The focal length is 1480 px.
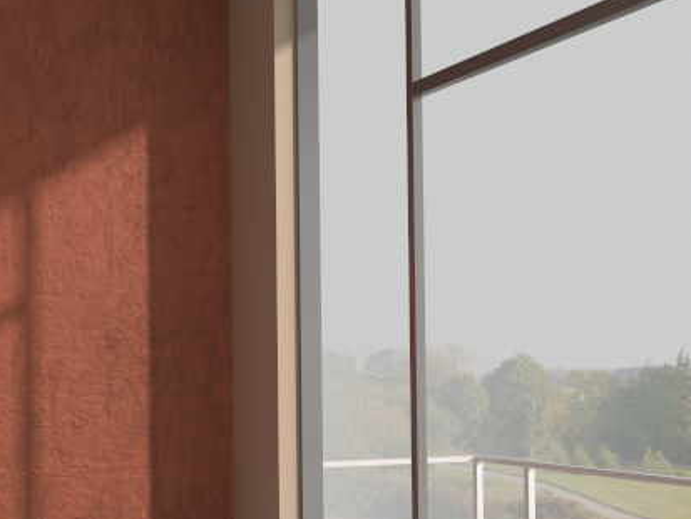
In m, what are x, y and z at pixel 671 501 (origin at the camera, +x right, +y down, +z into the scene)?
(4.84, 3.59, 21.82)

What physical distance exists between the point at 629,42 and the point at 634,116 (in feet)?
3.67

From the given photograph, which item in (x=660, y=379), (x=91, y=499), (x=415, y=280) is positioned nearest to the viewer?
(x=415, y=280)

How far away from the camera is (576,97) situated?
22645 millimetres

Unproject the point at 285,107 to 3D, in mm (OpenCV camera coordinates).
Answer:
(-239, -602, 5945)

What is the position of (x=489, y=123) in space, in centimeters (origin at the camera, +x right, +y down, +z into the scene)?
(223, -211, 2303)

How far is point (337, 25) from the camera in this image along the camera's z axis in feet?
78.4

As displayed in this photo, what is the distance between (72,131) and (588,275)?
16.9 meters

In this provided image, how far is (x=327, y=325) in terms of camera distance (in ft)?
77.4

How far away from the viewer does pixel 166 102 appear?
637 cm

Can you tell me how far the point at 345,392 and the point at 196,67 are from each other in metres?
17.3

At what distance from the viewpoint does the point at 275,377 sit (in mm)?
5881

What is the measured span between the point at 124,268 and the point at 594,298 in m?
16.8

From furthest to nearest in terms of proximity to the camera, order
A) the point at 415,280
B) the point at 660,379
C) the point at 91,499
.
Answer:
1. the point at 660,379
2. the point at 91,499
3. the point at 415,280

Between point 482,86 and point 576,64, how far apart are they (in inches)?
58.3

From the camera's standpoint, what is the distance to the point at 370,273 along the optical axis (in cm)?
2345

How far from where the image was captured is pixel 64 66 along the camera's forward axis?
621cm

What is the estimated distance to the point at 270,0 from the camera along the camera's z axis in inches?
236

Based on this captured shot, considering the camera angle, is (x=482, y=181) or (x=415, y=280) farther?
(x=482, y=181)

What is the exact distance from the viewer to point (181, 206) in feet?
20.9

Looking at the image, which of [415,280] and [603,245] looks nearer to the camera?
[415,280]

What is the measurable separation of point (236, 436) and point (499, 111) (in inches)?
676
